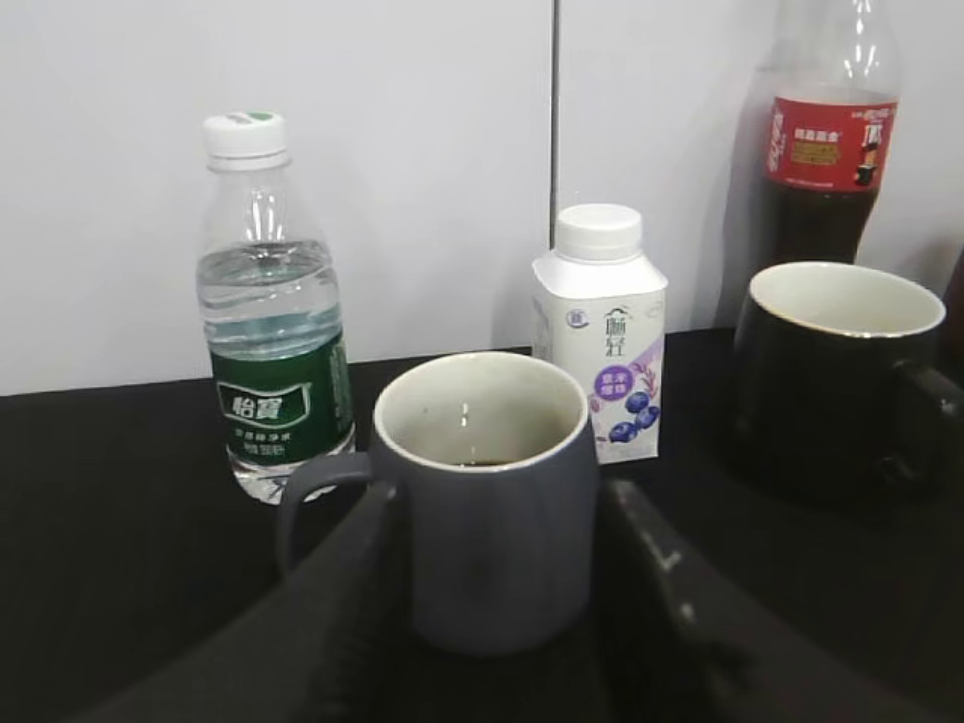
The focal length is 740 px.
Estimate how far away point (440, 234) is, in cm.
44.6
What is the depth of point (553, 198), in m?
0.449
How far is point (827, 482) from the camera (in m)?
0.326
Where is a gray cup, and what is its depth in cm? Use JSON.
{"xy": [484, 433], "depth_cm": 31.0}
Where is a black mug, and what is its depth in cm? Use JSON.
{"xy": [845, 414], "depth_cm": 31.3}
